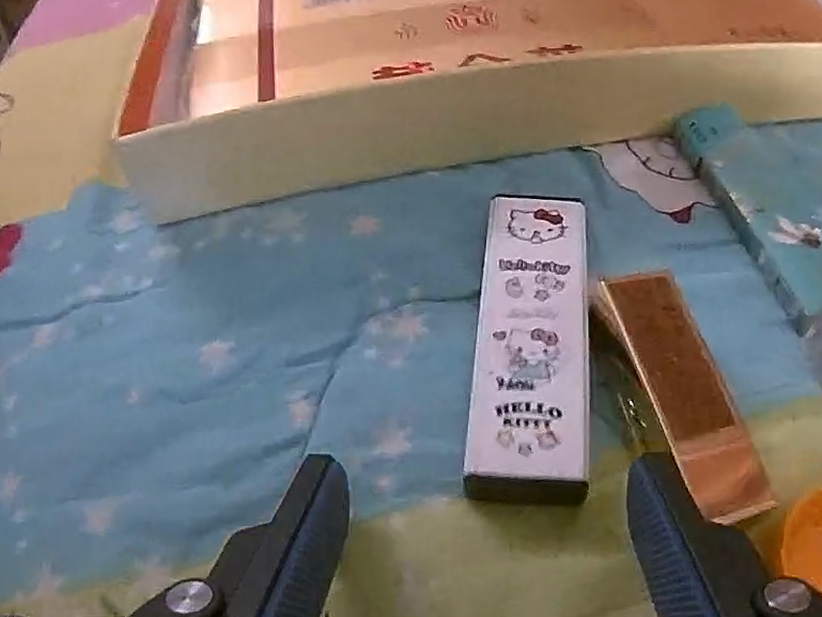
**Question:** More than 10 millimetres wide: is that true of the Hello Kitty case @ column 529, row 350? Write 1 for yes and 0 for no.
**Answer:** 1

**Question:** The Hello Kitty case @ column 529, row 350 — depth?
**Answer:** About 14.0 centimetres.

